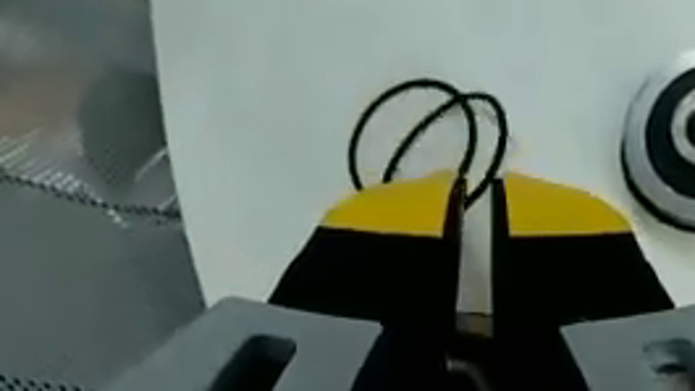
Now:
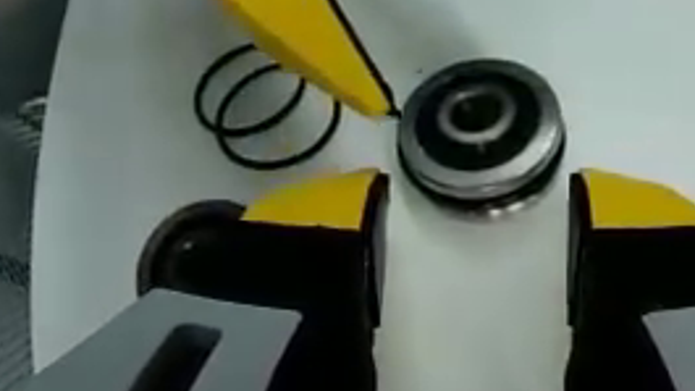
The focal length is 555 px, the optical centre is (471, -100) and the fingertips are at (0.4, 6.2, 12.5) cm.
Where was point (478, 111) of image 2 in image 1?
out of view
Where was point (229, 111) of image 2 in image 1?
[402, 165]
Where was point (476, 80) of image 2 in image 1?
out of view
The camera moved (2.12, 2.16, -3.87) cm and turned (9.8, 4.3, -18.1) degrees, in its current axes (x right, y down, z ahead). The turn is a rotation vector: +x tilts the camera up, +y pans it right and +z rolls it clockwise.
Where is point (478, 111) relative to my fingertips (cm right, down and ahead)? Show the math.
In image 1: out of view, so can't triangulate
Estimated depth ≈ 13.1 cm
Right of the camera ≈ 0.2 cm
Down from the camera ≈ 5.2 cm
From the fingertips = (right, down, depth) − fingertips = (0.2, 5.2, 13.1) − (0.4, 6.2, 12.5) = (-0.2, -1.0, 0.6) cm
Between the fingers? maybe
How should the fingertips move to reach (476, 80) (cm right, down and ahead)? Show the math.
In image 1: out of view, so can't triangulate
Estimated depth ≈ 14.0 cm
Right of the camera ≈ 0.1 cm
Down from the camera ≈ 4.7 cm
From the fingertips = (right, down, depth) − fingertips = (0.1, 4.7, 14.0) − (0.4, 6.2, 12.5) = (-0.3, -1.5, 1.5) cm
Between the fingers? maybe
